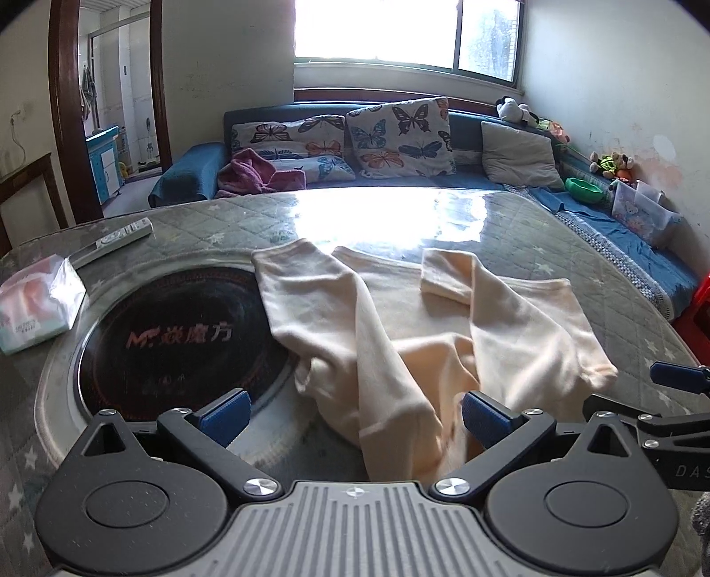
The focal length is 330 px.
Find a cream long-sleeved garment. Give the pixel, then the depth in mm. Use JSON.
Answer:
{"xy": [399, 319], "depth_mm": 288}

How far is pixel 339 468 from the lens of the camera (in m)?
0.19

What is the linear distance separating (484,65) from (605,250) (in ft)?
7.11

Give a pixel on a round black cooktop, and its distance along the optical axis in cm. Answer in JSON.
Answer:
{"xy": [177, 337], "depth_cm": 27.0}

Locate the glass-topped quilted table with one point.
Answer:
(577, 248)

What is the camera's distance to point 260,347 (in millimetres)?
269

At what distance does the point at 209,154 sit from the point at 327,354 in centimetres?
144.5

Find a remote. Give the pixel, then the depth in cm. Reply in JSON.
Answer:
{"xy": [120, 242], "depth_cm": 38.5}

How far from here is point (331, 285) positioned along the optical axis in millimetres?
305

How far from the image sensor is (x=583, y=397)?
0.20m

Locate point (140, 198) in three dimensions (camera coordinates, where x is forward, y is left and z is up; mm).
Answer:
(2341, 1914, 1002)

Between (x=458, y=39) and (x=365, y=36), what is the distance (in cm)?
82.2

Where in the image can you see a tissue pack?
[35, 306]

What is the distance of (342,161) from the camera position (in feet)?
5.24

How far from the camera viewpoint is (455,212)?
499mm

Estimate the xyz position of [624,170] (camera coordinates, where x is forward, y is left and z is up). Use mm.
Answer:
(1467, -1742, 922)

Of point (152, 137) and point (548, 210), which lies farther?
point (152, 137)

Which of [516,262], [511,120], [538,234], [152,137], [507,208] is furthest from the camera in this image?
[152,137]

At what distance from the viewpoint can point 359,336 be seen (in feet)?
0.73

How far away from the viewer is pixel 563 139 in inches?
74.05

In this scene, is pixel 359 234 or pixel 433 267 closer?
pixel 433 267

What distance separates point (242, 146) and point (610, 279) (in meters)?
1.68
